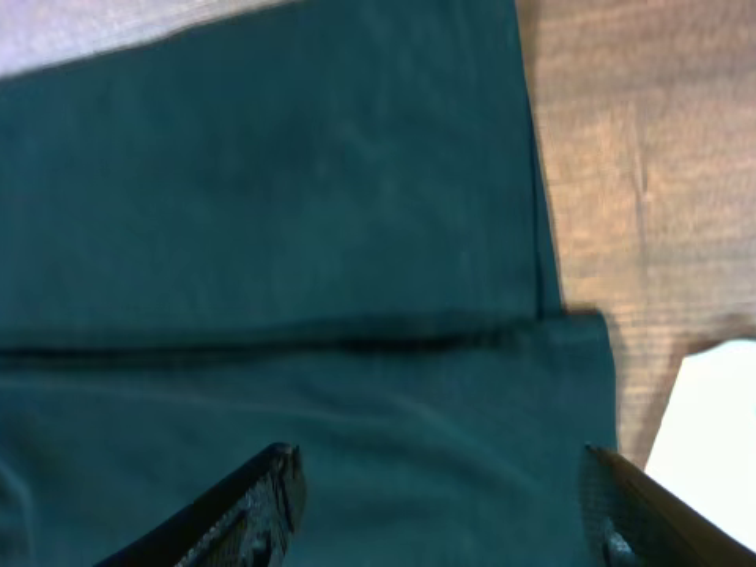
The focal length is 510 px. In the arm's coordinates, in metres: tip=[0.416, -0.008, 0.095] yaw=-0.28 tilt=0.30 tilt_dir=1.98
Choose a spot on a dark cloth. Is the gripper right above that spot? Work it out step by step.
Dark cloth: at (440, 432)
Spot straight below the gripper: (496, 319)
Error right in the image ≈ -0.022 m
Error up in the image ≈ -0.050 m
Image right, in the arm's axes = (cos(yaw), sin(yaw)) = (cos(-0.28), sin(-0.28)) = (0.961, -0.276)
Image up, in the arm's axes = (-sin(yaw), cos(yaw)) = (0.276, 0.961)
Move = error right × image right + error up × image up = -0.022 × (0.961, -0.276) + (-0.050) × (0.276, 0.961) = (-0.035, -0.042) m
Target = tip + move = (0.416, -0.008) + (-0.035, -0.042) = (0.381, -0.050) m
Distance to move = √((-0.035)² + (-0.042)²) = 0.055 m
Lined up (within 0.02 m)? 0.055 ≥ 0.02, so no
